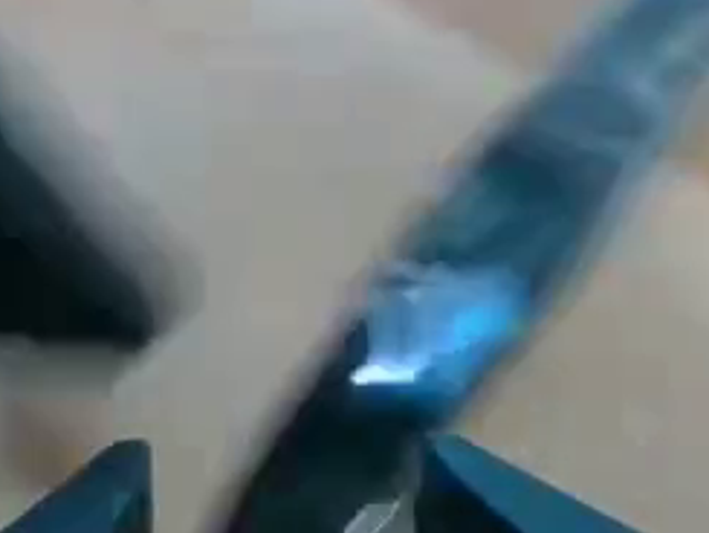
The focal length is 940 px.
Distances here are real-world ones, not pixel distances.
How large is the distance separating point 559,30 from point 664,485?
5.9 cm

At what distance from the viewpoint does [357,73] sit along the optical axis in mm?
137

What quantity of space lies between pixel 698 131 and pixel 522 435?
0.137ft

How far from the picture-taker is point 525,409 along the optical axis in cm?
11.5

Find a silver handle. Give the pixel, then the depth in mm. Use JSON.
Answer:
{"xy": [496, 320], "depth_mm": 118}

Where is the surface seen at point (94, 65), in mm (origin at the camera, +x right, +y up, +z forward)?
(-44, 34, 154)

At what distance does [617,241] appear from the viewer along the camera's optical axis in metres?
0.12

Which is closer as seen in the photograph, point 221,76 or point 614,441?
point 614,441

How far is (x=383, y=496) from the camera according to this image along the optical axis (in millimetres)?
116

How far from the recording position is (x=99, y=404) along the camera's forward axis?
0.13 metres

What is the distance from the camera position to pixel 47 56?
15.8cm

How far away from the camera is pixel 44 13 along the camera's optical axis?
161 millimetres

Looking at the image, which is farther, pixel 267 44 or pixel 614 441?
pixel 267 44

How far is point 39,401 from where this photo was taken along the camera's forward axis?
0.14m

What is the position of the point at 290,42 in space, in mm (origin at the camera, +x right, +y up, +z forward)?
(-10, 33, 143)

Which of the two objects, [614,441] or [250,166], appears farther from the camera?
[250,166]

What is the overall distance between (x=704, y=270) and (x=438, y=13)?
0.05 m
